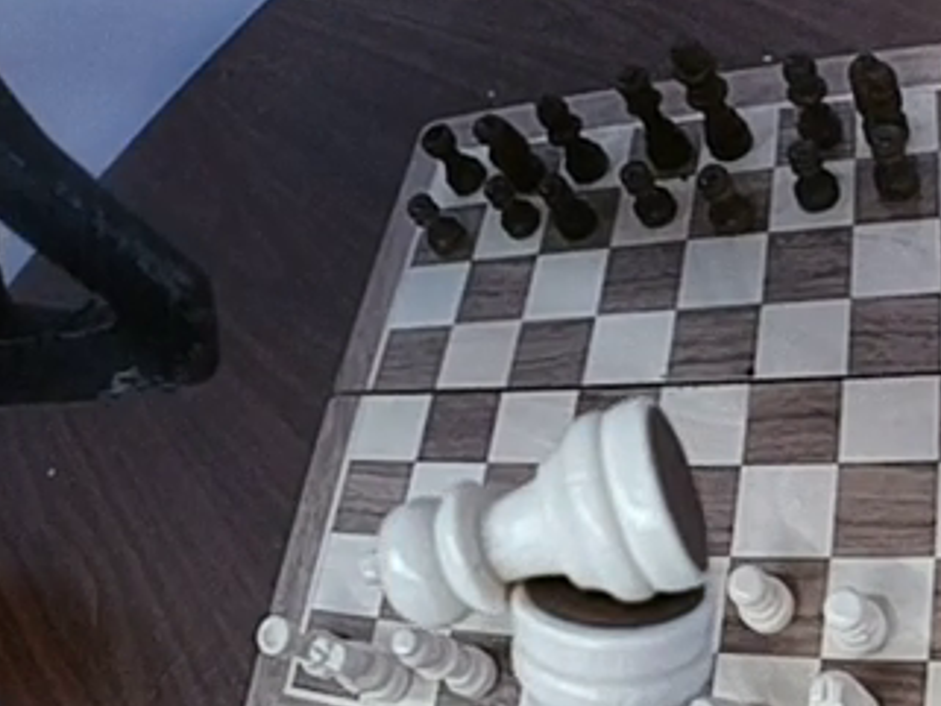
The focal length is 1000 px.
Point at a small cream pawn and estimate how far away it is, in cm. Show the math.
Pixel: (760, 596)
Opposite edges: (732, 571), (786, 625)
Apparent size = sqrt((786 - 732)^2 + (625 - 571)^2) = 76 px
Physical size: about 2.2 cm
Depth = focal length * physical size / apparent size = 1000 * 2.2 / 76 = 28.9 cm
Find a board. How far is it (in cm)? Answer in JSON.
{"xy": [883, 376], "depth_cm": 29.9}
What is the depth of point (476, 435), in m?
0.351
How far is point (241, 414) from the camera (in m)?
0.446
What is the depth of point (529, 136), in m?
0.427
